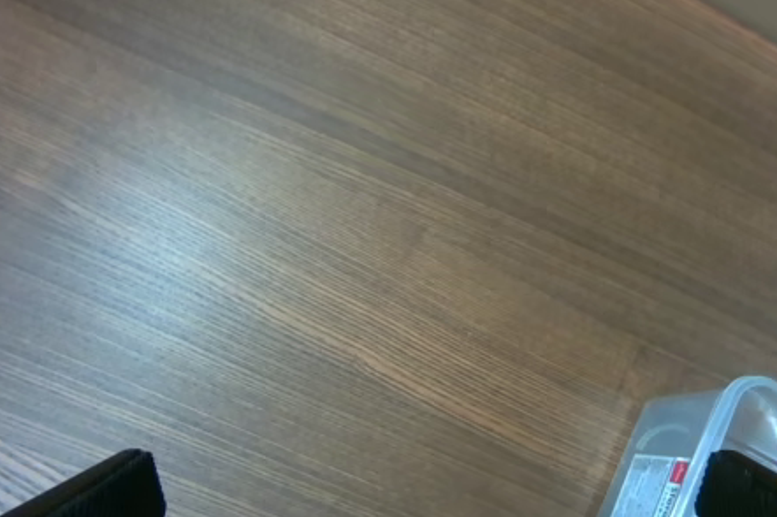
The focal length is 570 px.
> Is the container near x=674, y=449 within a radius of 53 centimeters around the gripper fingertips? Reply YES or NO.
YES
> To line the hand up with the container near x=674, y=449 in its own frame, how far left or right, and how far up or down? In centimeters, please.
12.8 right, 14.2 down
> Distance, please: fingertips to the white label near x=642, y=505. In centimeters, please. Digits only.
25.4
